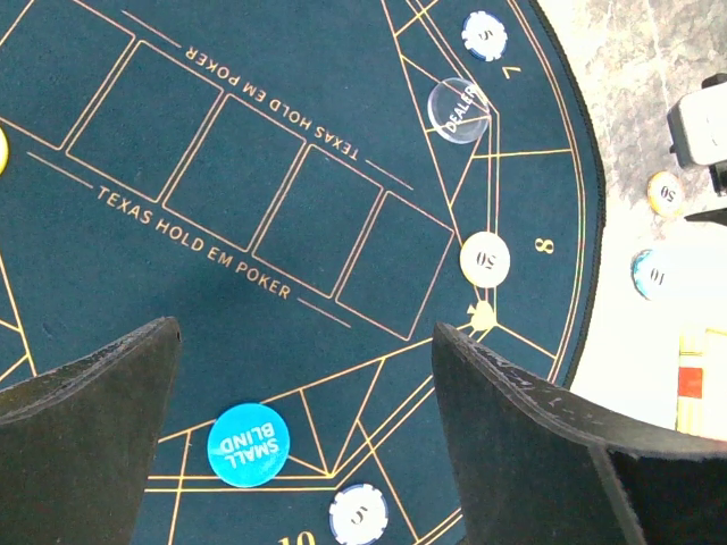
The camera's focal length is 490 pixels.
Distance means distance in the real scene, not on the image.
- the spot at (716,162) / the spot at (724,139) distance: 14 millimeters
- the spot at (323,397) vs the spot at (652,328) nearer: the spot at (323,397)
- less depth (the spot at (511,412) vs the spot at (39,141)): the spot at (511,412)
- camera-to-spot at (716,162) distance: 286 millimeters
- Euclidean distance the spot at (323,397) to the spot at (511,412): 243 millimeters
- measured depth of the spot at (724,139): 277 millimeters
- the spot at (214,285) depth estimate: 301 millimeters
